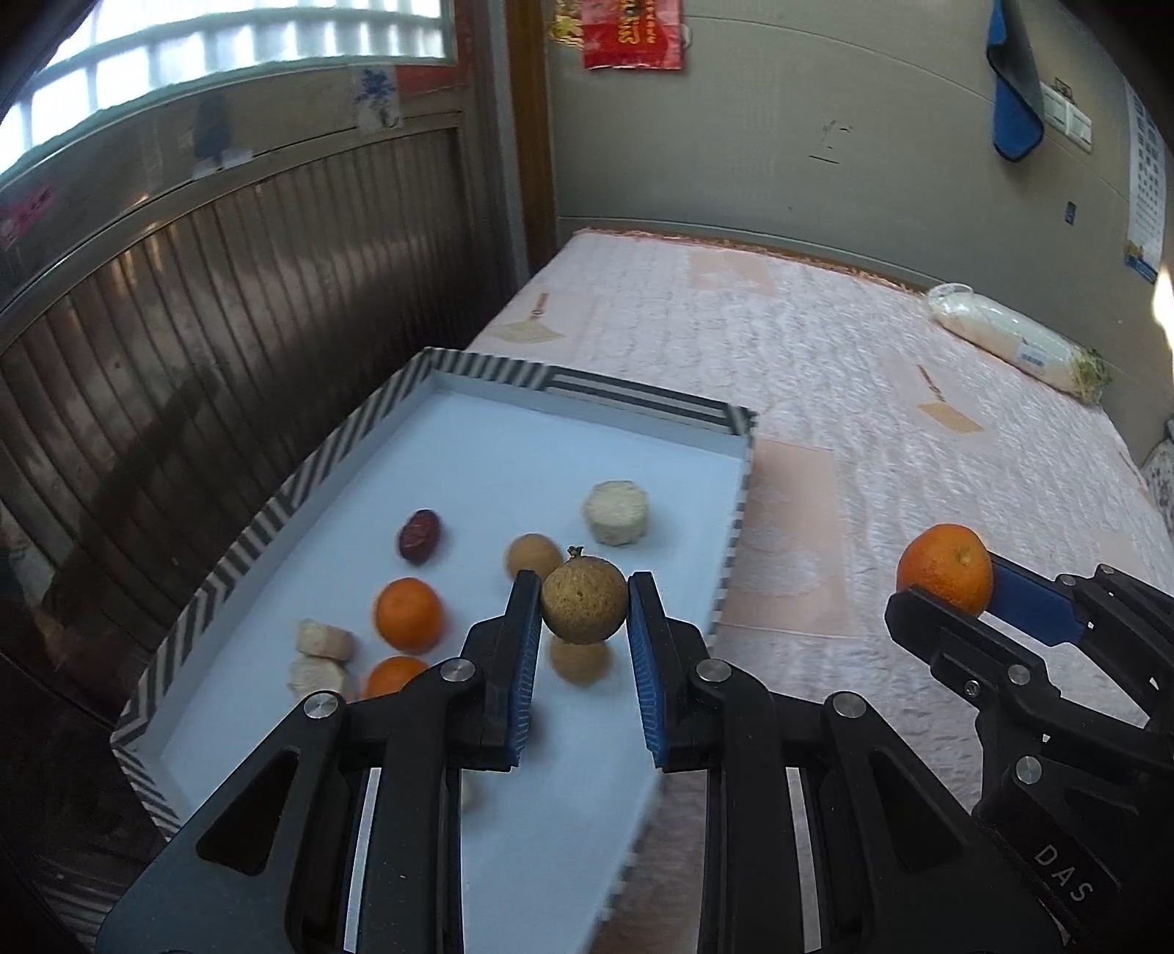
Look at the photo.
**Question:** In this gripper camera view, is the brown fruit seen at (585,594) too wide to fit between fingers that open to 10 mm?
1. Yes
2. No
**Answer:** 1

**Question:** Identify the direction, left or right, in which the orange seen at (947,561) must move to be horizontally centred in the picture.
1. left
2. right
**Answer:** 1

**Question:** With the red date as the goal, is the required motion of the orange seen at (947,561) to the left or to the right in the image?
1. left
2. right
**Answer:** 1

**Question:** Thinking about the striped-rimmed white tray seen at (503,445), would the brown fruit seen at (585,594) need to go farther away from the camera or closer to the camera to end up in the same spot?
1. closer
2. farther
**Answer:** 2

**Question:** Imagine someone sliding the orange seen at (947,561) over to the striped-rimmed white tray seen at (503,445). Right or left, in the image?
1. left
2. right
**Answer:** 1

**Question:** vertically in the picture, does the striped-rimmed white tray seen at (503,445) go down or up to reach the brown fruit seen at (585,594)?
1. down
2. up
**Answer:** 1

